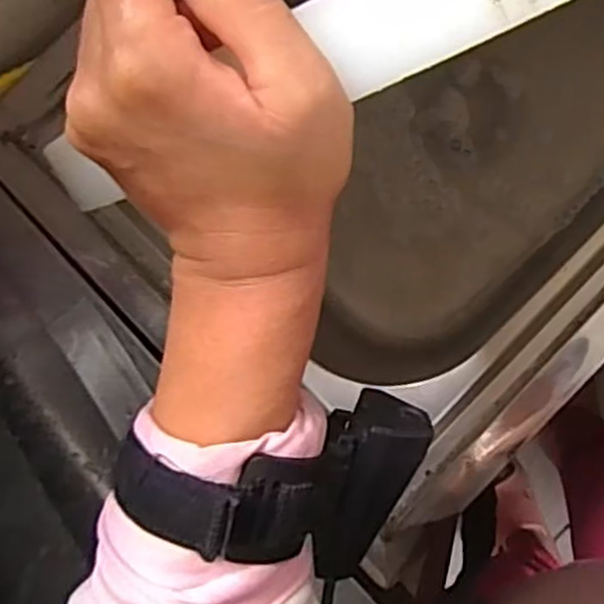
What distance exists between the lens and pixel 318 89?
19.2 cm

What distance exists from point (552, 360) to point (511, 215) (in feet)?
0.646

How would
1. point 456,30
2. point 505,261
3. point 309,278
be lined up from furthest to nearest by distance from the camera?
point 505,261
point 309,278
point 456,30

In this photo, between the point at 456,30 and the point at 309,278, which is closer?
the point at 456,30

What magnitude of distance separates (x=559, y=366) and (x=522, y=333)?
3.6cm

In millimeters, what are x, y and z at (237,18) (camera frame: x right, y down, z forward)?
(-17, -79, 189)

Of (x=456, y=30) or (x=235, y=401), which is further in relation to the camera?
(x=235, y=401)

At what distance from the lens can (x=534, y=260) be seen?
59.4 cm

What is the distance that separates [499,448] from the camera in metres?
0.444

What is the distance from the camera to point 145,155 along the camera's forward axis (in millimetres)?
212

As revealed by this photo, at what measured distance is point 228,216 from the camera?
8.76 inches

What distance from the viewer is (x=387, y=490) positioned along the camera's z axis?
288 mm

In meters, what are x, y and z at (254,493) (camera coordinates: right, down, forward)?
(-0.012, 0.061, 0.247)

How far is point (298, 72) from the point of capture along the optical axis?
190mm

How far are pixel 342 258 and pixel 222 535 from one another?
423 mm

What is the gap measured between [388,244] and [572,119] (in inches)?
8.09

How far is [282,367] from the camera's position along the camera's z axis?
0.801 feet

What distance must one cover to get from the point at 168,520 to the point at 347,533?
0.077 m

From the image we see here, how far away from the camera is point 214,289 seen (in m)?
0.241

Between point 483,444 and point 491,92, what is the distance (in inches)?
12.84

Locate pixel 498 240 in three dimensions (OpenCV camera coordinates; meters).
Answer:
(0.180, -0.056, 0.603)

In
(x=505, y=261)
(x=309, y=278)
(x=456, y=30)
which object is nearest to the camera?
(x=456, y=30)

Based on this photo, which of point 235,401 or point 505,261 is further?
point 505,261
